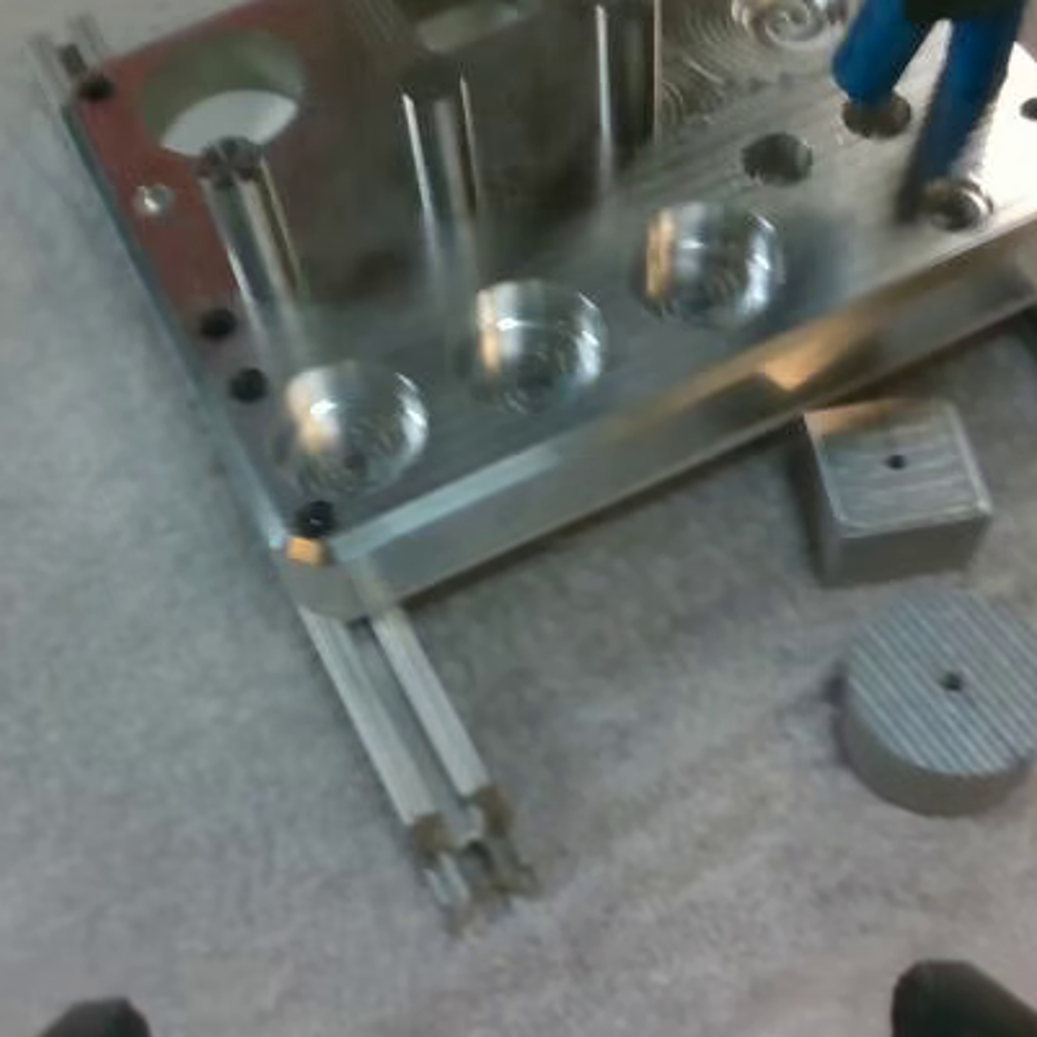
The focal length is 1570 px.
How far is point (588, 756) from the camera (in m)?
0.416
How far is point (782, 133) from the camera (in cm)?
42.9
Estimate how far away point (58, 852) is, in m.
0.419
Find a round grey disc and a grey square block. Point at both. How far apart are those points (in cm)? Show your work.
Round grey disc: at (947, 681), depth: about 38.7 cm
Grey square block: at (896, 490), depth: about 41.0 cm
Offset across the image: about 4.9 cm
Depth offset = 41.0 - 38.7 = 2.3 cm
Distance = sqrt(offset across the image^2 + depth offset^2) = sqrt(4.9^2 + 2.3^2) = 5.4 cm
